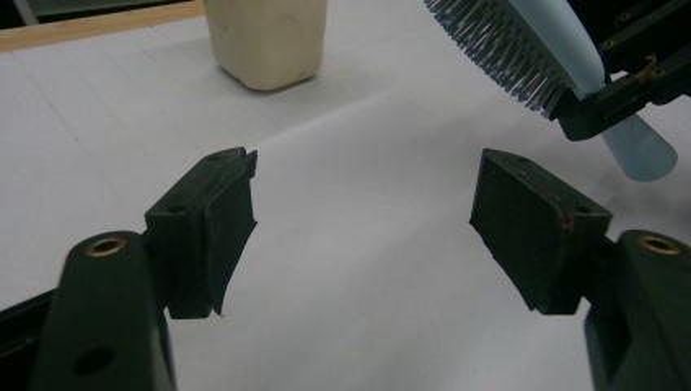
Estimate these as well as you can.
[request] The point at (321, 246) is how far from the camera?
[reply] 8.0 inches
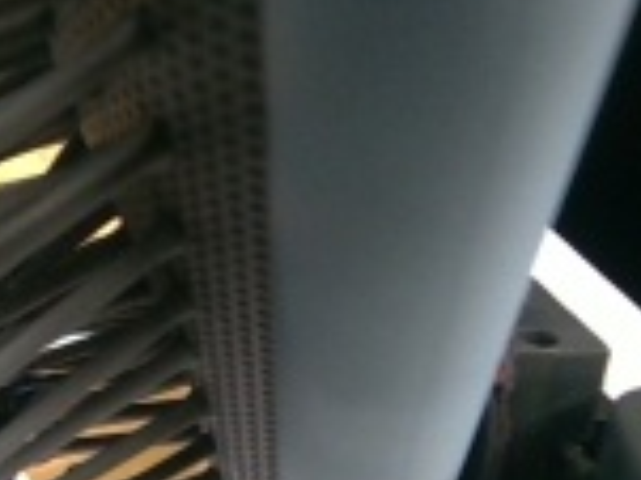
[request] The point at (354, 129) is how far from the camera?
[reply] 2.1 inches
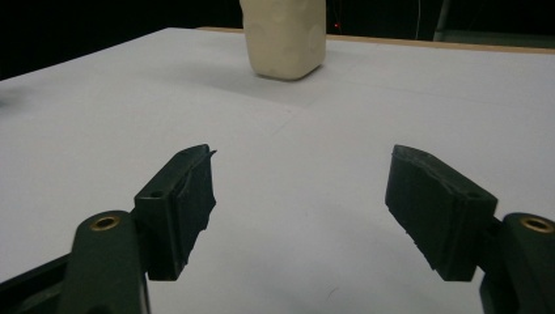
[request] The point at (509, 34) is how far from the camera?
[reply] 51.3 inches
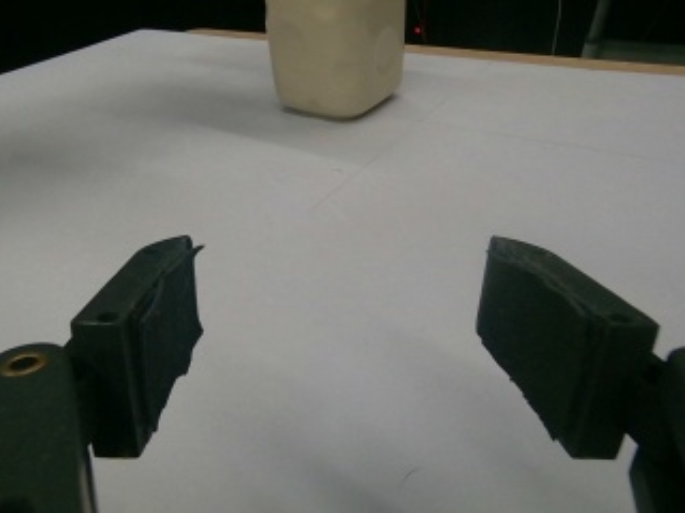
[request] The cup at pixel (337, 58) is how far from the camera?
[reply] 12.0 inches
